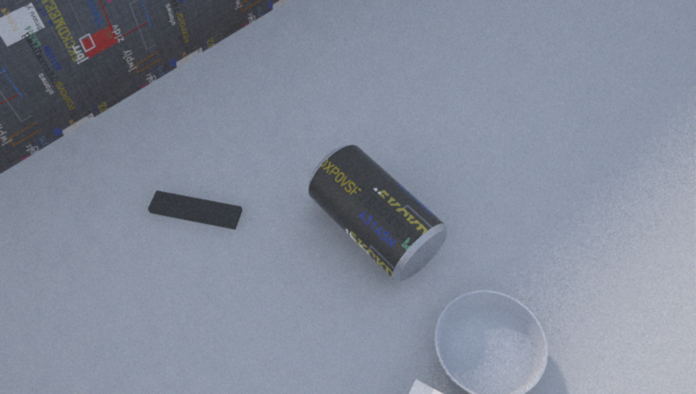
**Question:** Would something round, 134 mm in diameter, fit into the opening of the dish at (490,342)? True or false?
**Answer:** False.

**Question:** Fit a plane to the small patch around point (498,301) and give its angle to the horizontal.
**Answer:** 73 deg.

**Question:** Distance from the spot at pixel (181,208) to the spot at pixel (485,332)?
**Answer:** 303 mm.

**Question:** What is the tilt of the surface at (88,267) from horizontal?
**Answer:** 0 deg.

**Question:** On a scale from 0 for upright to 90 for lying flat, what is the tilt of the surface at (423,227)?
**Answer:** 83 deg.

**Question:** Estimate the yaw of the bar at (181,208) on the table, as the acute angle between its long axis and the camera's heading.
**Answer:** 79 deg.

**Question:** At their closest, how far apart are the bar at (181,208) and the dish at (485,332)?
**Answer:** 207 mm.

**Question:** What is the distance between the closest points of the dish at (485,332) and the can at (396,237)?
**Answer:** 42 mm.

